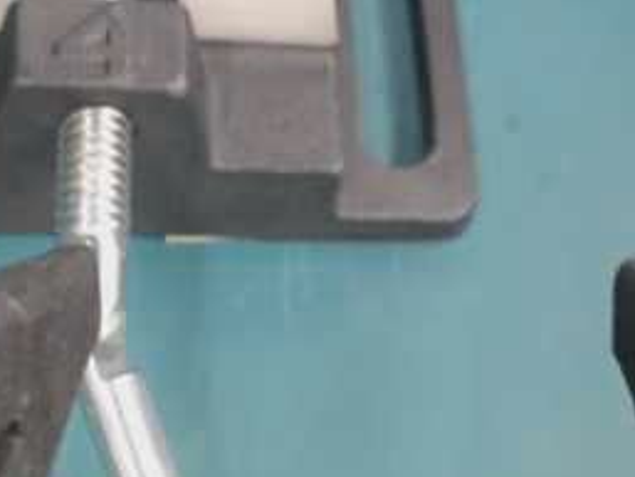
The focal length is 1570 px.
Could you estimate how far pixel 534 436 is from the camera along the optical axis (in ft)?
1.083

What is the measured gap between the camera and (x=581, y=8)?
1.283ft

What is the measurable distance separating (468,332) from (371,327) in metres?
0.021

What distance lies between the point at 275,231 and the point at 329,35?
0.043m

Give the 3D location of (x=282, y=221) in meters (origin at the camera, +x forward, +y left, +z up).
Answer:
(0.336, 0.007, 0.003)

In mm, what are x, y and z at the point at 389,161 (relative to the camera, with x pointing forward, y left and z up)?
(358, -16, 17)

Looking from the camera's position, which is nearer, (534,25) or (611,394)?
(611,394)

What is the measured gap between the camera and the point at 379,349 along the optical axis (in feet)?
1.096

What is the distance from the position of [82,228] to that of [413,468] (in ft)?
0.285

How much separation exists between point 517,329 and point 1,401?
0.219 m

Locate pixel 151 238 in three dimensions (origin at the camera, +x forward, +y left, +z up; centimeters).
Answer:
(33.8, 3.5, -0.1)

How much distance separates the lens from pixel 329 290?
339 millimetres

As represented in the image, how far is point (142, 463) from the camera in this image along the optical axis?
276 mm

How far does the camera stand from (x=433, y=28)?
0.370 meters

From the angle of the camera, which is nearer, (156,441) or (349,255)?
(156,441)

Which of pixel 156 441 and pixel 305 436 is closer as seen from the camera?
pixel 156 441

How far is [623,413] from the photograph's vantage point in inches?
13.22

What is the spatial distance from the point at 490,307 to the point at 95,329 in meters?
0.187

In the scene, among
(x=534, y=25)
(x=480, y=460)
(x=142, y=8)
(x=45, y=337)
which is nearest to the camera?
(x=45, y=337)

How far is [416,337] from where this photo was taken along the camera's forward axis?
33.7cm

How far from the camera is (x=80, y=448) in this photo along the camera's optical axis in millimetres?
313

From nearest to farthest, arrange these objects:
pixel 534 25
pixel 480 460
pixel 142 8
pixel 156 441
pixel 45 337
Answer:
1. pixel 45 337
2. pixel 156 441
3. pixel 142 8
4. pixel 480 460
5. pixel 534 25

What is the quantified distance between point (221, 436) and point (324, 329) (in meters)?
0.033
